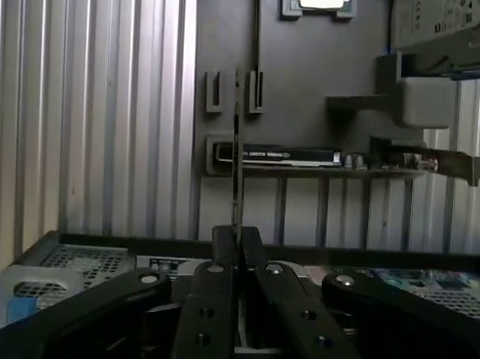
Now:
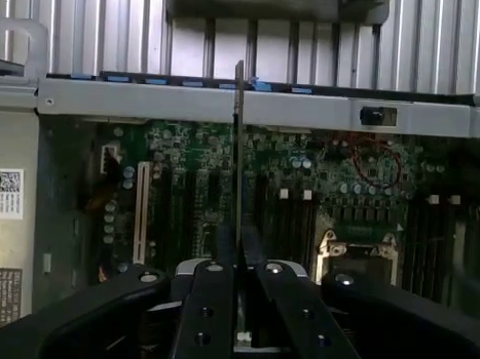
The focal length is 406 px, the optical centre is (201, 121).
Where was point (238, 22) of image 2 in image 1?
[267, 180]
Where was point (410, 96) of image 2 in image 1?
[441, 262]
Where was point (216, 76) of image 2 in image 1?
hidden
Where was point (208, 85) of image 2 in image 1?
hidden
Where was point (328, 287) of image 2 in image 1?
on the gripper
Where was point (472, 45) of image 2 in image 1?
out of view
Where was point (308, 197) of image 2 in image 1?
out of view
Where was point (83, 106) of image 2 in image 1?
out of view
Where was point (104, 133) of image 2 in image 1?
hidden
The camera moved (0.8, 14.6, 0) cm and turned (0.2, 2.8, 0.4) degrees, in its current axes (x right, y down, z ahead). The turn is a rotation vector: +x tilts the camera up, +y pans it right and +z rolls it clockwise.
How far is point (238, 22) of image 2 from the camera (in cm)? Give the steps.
In image 1: (267, 180)
Lens distortion: small
Without the rotation = (267, 180) rotated by (-0.2, -2.8, -0.4) degrees = (247, 181)
Parallax in y = 181 - 22 = 159 px
Pixels from centre = 181 - 121 = 60 px
Depth = (focal length * move down - pixels from centre * move ahead) / parallax = (406 * 14.6 - 60 * 0) / 159 = (5927.6 - 0) / 159 = 5927.6 / 159 = 37.3 cm
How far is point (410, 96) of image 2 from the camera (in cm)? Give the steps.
In image 1: (441, 262)
Lens distortion: small
Without the rotation = (441, 262) rotated by (-0.2, -2.8, -0.4) degrees = (416, 258)
Parallax in y = 258 - 96 = 162 px
Pixels from centre = 258 - 121 = 137 px
Depth = (focal length * move down - pixels from centre * move ahead) / parallax = (406 * 14.6 - 137 * 0) / 162 = (5927.6 - 0) / 162 = 5927.6 / 162 = 36.6 cm
